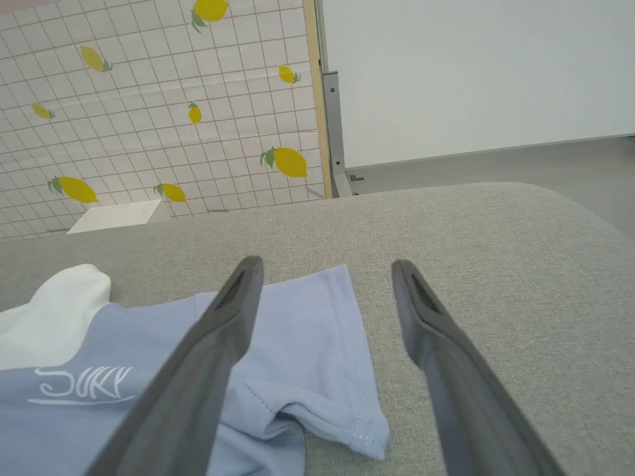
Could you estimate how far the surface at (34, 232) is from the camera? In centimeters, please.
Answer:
approx. 91.1 cm
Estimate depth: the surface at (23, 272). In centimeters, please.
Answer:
approx. 32.2 cm
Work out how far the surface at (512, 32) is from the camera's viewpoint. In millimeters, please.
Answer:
approx. 815 mm
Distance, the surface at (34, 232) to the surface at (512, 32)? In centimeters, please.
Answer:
approx. 141.8 cm
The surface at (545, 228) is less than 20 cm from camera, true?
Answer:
no
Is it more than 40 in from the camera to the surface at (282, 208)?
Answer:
no
